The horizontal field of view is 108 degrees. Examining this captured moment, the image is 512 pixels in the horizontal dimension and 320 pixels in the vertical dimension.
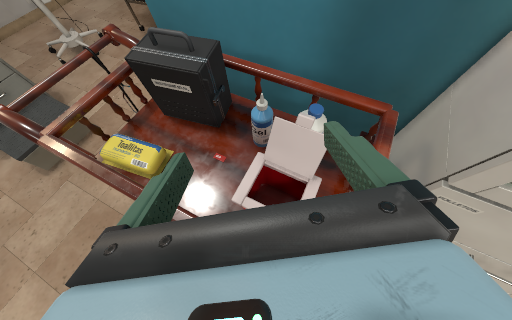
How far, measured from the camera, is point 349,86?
649 mm

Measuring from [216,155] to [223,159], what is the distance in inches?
1.01

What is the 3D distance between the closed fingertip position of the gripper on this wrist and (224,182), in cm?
38.2

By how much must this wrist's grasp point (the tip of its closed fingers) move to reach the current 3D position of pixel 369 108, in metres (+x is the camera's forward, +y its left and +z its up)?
(0.303, -0.277, 0.116)

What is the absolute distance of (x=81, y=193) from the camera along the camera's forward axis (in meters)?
1.25

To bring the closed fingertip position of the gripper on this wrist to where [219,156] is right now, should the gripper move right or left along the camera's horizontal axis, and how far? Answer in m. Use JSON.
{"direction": "left", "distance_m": 0.105}

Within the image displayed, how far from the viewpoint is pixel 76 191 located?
126.0cm

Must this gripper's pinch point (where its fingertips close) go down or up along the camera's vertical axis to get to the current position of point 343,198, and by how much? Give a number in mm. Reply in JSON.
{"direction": "down", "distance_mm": 22}

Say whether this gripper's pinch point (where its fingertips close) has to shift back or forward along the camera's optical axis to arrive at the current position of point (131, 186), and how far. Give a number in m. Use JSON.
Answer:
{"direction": "forward", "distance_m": 0.225}

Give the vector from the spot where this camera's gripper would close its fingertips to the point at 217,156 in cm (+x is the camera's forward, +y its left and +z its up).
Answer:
(39.8, 11.1, 0.1)

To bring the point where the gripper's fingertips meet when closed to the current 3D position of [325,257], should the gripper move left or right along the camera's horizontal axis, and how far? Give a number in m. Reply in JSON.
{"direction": "right", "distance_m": 0.019}

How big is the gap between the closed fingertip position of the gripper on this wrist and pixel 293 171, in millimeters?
226

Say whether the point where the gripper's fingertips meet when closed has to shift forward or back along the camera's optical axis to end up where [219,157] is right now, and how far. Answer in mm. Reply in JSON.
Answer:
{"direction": "forward", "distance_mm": 397}

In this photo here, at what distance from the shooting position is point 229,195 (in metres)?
0.50

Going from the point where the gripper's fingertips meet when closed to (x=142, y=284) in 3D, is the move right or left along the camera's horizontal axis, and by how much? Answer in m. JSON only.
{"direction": "left", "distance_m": 0.030}

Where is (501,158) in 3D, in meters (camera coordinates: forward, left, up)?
(0.298, -0.389, 0.002)

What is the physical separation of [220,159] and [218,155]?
0.049 feet

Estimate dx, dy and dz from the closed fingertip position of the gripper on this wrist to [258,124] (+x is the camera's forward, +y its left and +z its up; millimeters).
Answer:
(313, -8, 79)

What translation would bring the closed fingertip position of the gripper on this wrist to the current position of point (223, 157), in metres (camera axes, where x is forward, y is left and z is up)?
(0.397, 0.093, -0.002)
